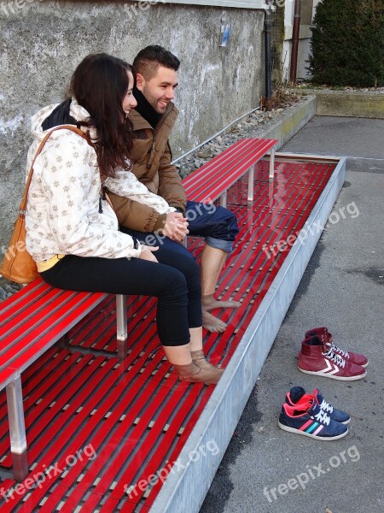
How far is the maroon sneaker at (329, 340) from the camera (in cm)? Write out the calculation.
Edges: (306, 332), (368, 363)
Real size across the view ~ 35.4 cm
Size in pixels = sqrt((368 - 306)**2 + (363 - 332)**2) = 69 px
Focal length ~ 680 px
Distance = focal length * real size / size in pixels = 680 * 35.4 / 69 = 348.9 cm
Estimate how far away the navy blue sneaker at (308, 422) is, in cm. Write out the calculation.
Edges: (280, 412), (348, 431)
Real size across the view ~ 30.0 cm
Size in pixels = sqrt((348 - 280)**2 + (431 - 412)**2) = 71 px
Distance = focal length * real size / size in pixels = 680 * 30.0 / 71 = 287.3 cm
